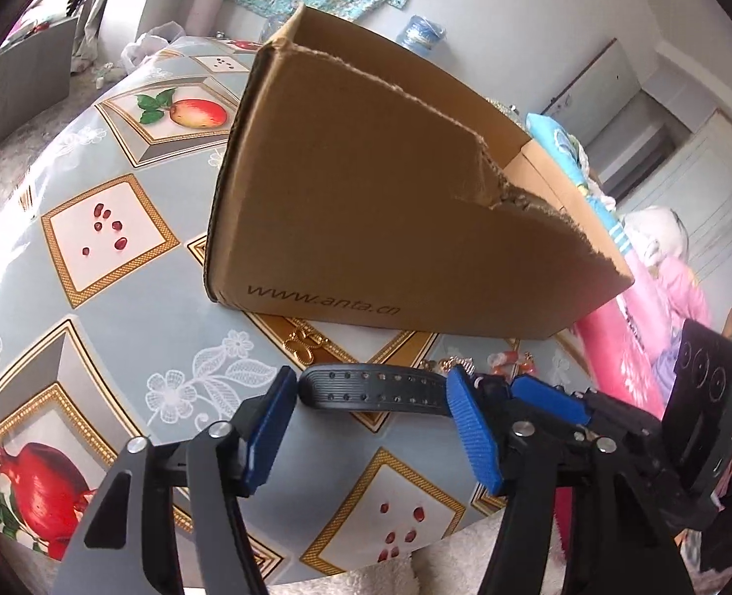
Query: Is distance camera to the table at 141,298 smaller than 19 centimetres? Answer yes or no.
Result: yes
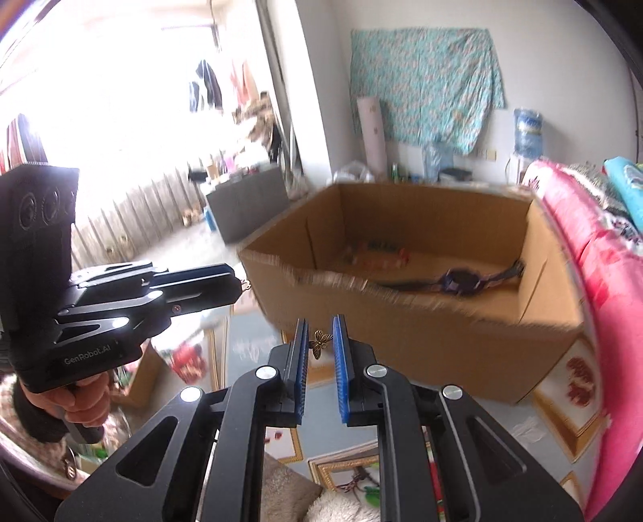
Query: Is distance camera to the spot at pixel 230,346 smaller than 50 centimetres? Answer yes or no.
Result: yes
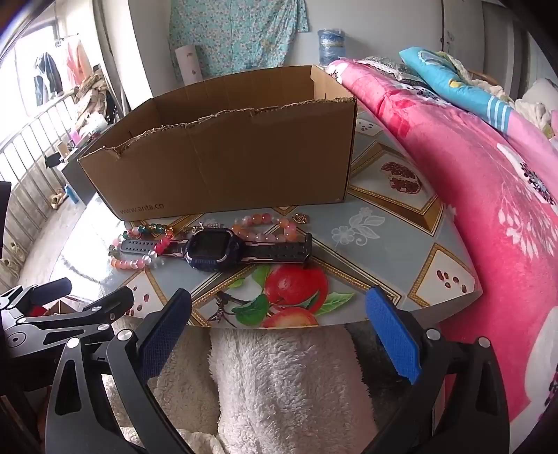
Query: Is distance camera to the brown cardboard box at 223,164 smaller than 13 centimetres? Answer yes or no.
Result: no
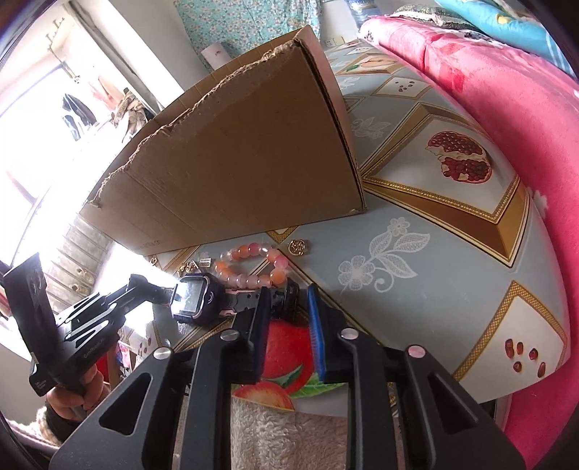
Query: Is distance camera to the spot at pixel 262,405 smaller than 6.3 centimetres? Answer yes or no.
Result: no
